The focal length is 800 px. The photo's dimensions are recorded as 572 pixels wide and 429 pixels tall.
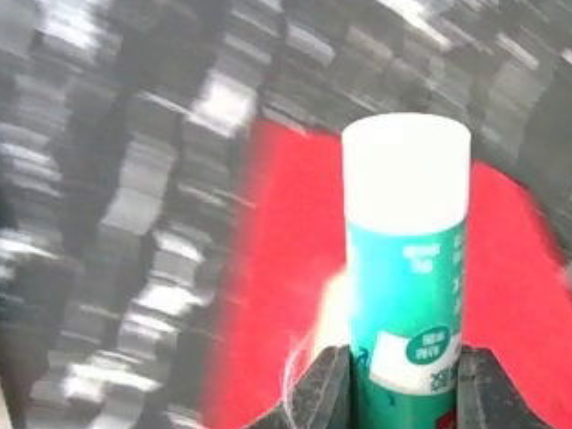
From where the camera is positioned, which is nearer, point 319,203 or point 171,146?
point 319,203

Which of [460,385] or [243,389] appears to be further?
[243,389]

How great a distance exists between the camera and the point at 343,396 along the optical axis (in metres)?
0.11

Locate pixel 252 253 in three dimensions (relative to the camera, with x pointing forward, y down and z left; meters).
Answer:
(0.369, 0.018, 0.013)

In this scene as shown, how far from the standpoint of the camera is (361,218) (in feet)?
0.39

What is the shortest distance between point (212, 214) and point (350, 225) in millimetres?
269

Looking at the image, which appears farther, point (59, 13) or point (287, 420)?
point (59, 13)

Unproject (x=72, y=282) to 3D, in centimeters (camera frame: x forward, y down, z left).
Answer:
(45.0, 3.7, 11.0)

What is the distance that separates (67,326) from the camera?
0.45 meters

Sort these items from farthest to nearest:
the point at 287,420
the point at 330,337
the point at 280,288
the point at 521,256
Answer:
1. the point at 280,288
2. the point at 330,337
3. the point at 521,256
4. the point at 287,420

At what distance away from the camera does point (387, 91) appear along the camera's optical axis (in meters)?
0.33

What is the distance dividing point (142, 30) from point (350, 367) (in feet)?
1.07

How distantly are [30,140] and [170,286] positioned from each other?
5.45 inches

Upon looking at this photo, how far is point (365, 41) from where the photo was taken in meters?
0.34

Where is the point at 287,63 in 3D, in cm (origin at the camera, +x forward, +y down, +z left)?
(36.5, -6.6, -0.2)

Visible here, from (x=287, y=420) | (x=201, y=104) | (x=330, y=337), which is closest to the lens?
(x=287, y=420)

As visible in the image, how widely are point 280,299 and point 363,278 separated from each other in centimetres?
23.4

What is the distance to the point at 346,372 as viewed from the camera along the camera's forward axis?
0.420ft

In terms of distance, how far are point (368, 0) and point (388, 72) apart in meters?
0.03

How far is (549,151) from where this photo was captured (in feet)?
0.92

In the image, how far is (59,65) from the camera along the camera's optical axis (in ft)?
1.54

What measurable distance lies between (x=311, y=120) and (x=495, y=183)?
0.313ft

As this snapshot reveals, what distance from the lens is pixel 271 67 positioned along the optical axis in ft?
1.21
